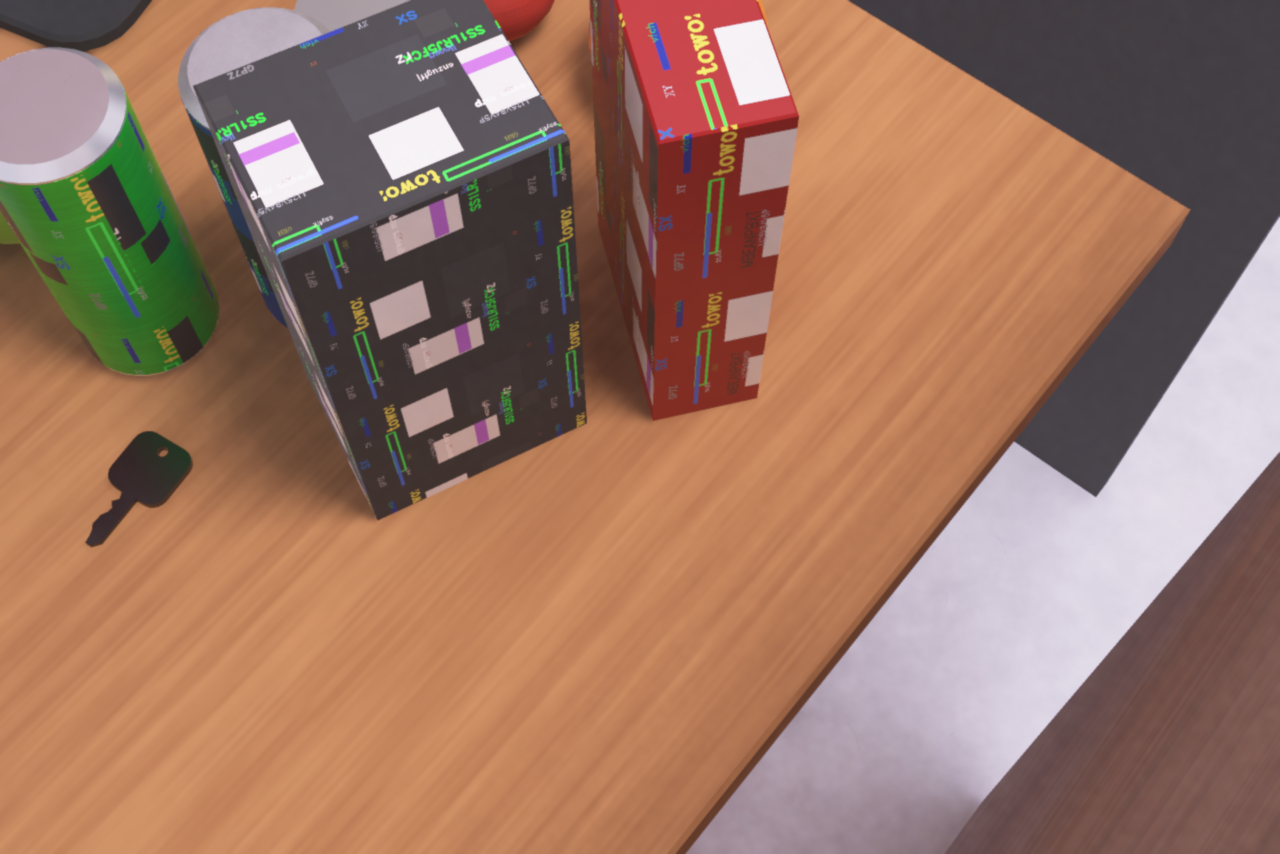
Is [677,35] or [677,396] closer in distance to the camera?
[677,35]

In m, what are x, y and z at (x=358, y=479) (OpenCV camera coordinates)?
(-0.102, 0.019, 0.575)

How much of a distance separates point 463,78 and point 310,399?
0.634ft

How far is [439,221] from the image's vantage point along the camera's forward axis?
0.44m

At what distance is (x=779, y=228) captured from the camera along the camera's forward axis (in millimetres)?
496

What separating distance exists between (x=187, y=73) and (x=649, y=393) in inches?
7.76

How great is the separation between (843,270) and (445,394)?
185 millimetres

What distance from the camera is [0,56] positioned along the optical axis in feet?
2.21

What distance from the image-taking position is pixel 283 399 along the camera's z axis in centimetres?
60.1

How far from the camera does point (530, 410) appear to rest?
0.56 metres

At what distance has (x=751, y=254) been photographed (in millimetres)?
506

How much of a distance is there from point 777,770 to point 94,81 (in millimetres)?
1011

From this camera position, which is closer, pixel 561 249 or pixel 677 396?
pixel 561 249

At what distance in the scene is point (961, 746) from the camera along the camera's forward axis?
4.551 feet

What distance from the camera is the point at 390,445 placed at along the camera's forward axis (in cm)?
53.5

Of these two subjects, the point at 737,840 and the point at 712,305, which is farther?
the point at 737,840

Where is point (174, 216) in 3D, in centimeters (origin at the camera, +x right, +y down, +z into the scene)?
(-16.3, -7.4, 55.3)

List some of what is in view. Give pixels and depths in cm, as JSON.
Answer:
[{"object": "box", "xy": [413, 239], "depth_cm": 44.1}, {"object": "key", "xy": [142, 480], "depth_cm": 58.3}]
